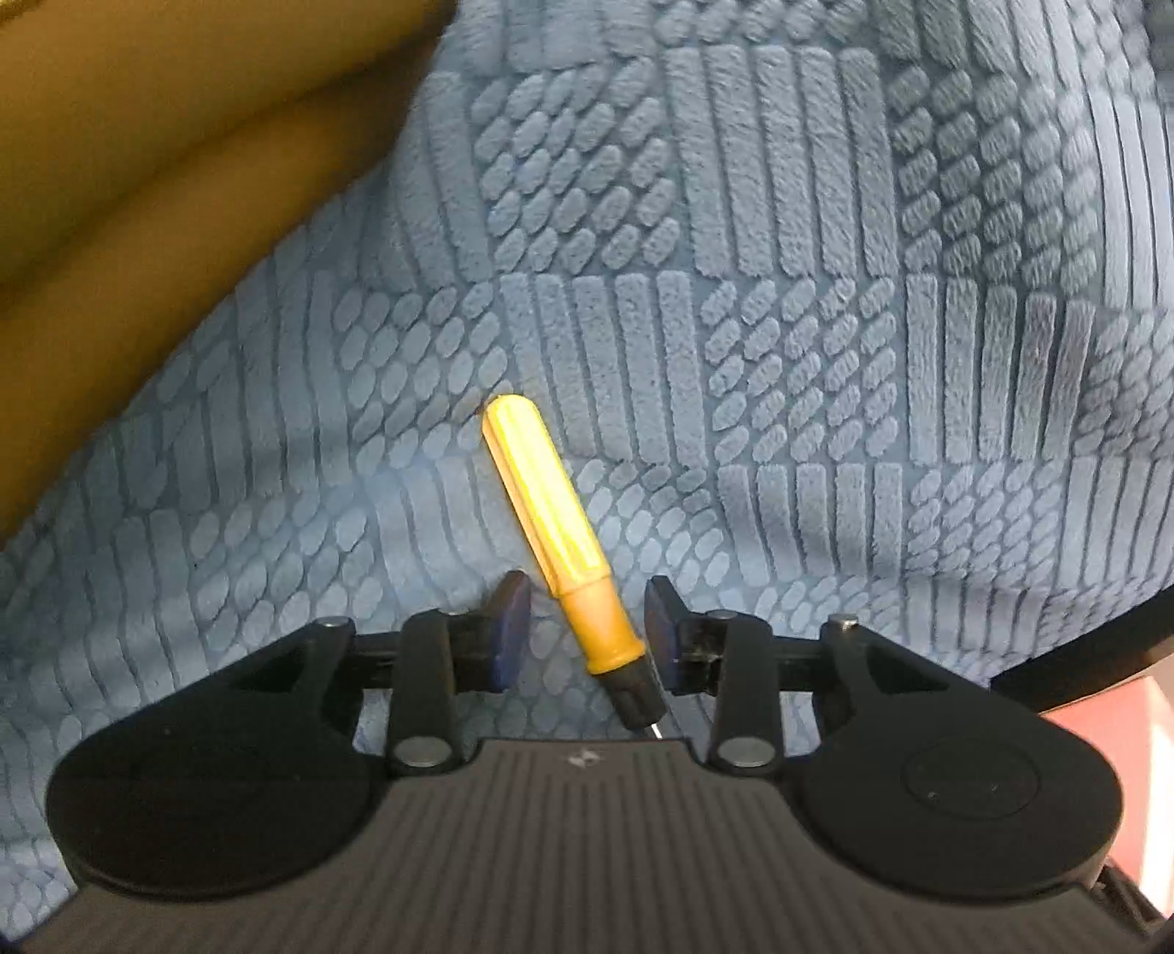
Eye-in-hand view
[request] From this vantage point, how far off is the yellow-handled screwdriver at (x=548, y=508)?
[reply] ~16.6 centimeters
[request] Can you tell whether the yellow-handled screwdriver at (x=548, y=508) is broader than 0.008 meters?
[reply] yes
